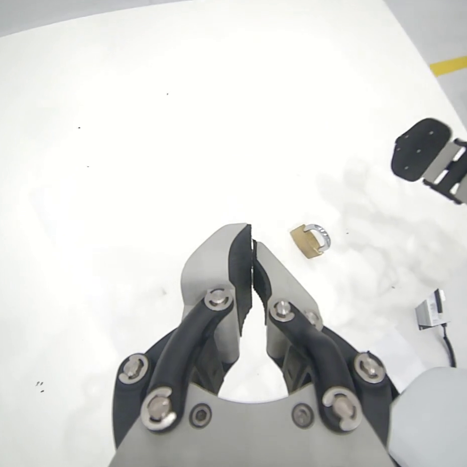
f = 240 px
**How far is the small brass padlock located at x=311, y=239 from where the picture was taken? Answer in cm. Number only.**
31.9

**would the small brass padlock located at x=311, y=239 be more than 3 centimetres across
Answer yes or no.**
Yes

